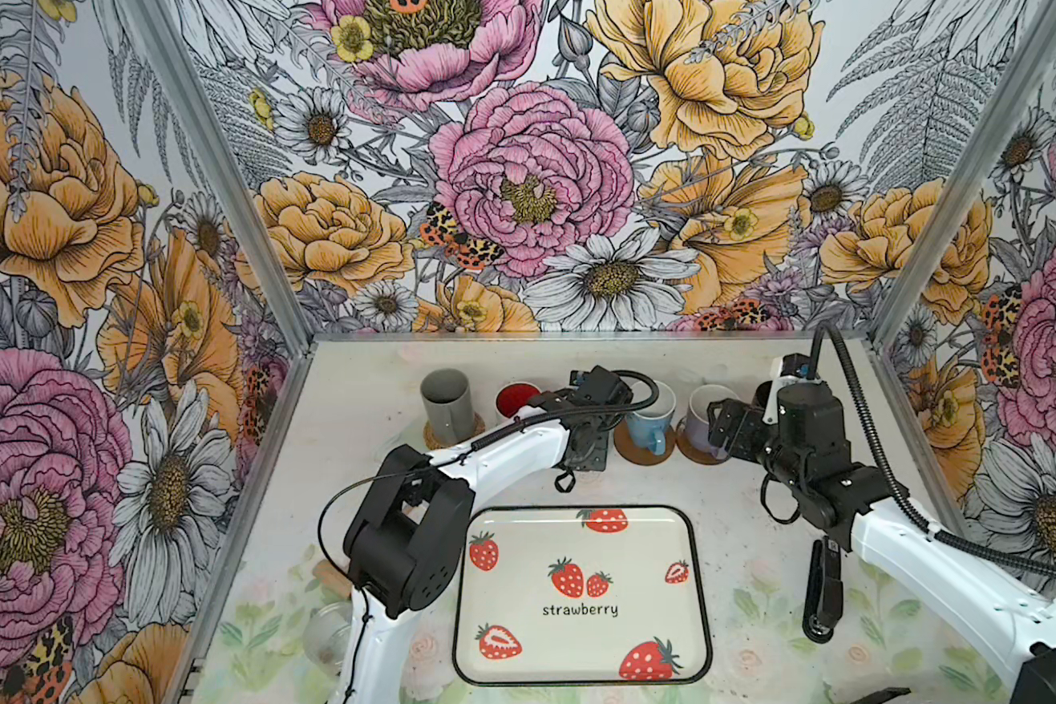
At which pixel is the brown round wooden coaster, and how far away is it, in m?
(684, 446), 1.077 m
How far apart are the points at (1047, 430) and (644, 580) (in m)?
0.608
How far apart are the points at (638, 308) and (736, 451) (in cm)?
54.0
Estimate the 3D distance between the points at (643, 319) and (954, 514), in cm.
66.0
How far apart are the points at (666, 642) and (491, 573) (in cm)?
27.2
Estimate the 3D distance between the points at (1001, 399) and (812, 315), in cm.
39.9
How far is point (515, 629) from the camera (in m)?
0.862
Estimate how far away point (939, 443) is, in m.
1.106
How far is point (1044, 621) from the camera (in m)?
0.450
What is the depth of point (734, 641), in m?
0.855
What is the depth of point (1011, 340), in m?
0.925
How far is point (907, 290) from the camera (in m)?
1.178
